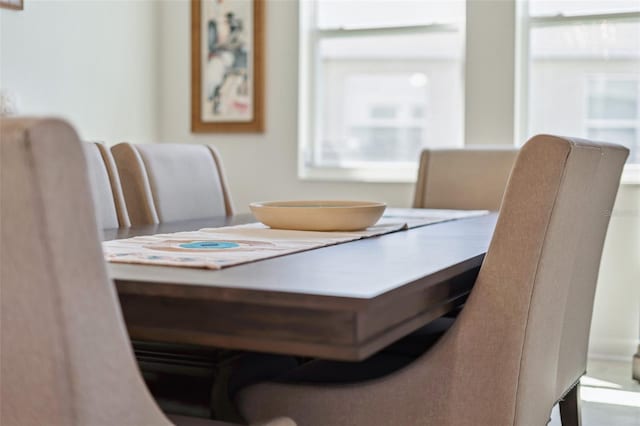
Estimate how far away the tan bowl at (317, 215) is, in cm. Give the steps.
Edges: (251, 212), (384, 212)
Physical size ≈ 30.4 cm
Size in pixels = 384 − 251 = 133 px
Focal length ≈ 850 px
Depth = focal length × physical size / size in pixels = 850 × 30.4 / 133 = 194.3 cm
